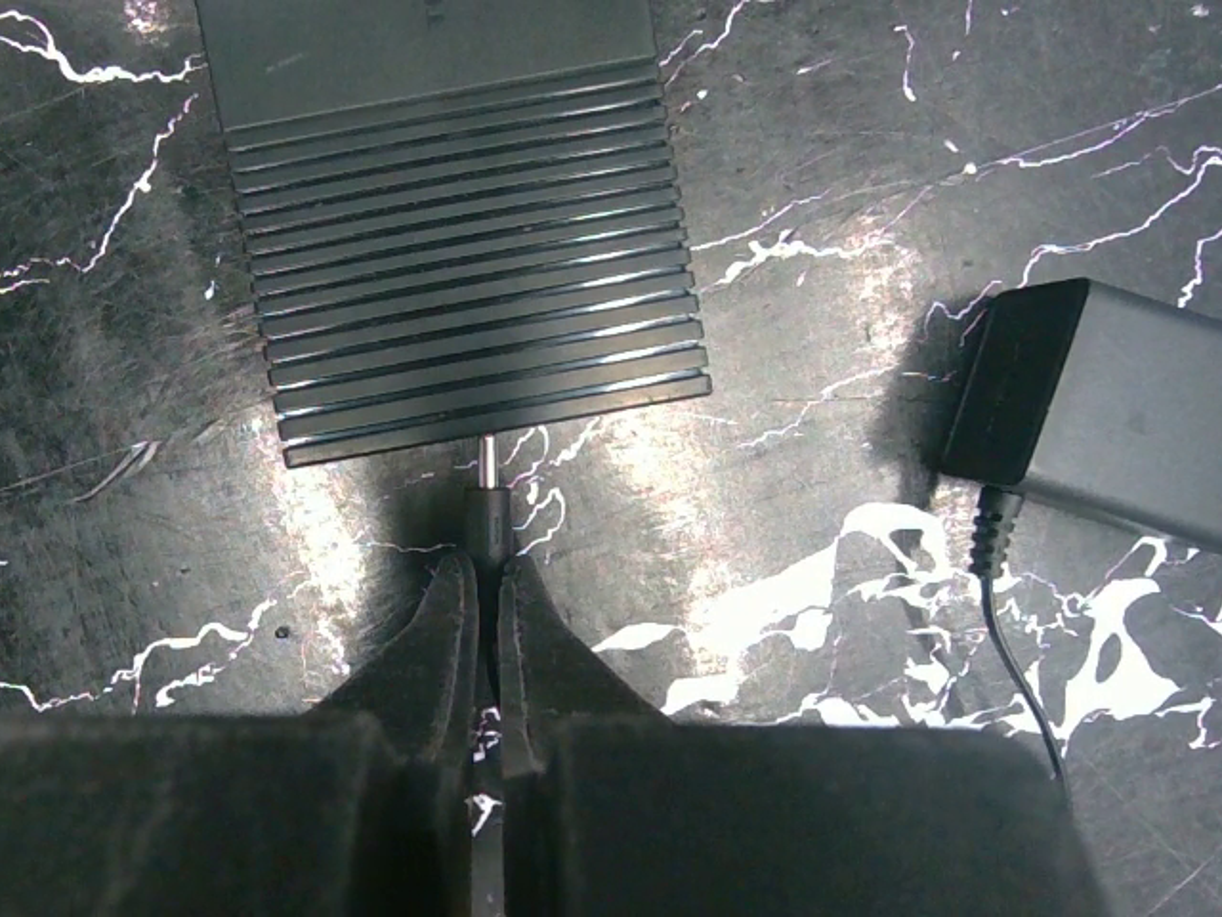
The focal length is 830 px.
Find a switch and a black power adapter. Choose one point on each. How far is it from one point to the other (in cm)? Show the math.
Switch: pixel (455, 249), depth ~ 12.1 cm
Black power adapter: pixel (1152, 411), depth ~ 12.7 cm
Gap in the image plane ~ 11.0 cm
Depth gap = 12.7 - 12.1 = 0.6 cm
Total distance = sqrt(gap in the image plane**2 + depth gap**2) = sqrt(11.0**2 + 0.6**2) = 11.0 cm
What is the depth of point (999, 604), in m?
0.157
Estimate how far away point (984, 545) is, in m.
0.141
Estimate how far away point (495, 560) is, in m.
0.139
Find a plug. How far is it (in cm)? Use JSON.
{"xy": [485, 499], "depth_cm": 14.2}
